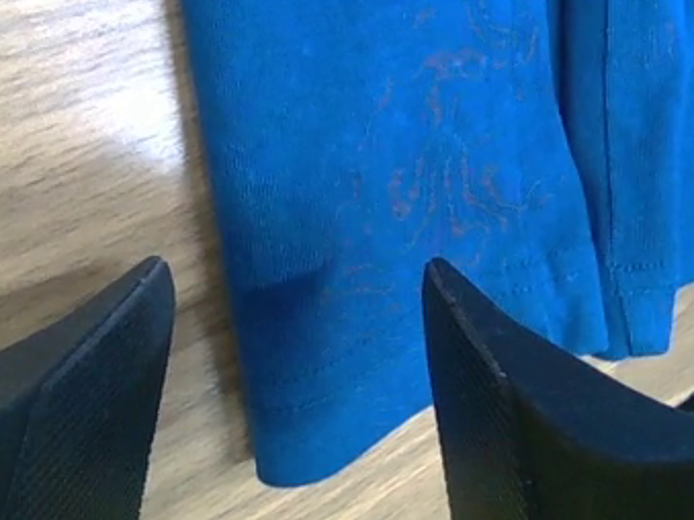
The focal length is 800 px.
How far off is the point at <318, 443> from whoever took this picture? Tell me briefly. Measured from the camera, the point at <318, 443> is 17.6cm away.
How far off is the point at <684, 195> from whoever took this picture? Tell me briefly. Measured from the camera, the point at <684, 195> is 23.6cm away.
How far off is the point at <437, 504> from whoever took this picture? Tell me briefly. Measured from the camera, the point at <437, 504> is 21.8cm away.
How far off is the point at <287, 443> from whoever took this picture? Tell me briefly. Measured from the camera, the point at <287, 443> is 17.4cm away.
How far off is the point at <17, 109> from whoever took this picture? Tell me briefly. Measured from the camera, the point at <17, 109> is 13.7cm away.
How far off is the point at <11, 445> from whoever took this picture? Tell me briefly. Measured from the camera, the point at <11, 445> is 7.9cm away.
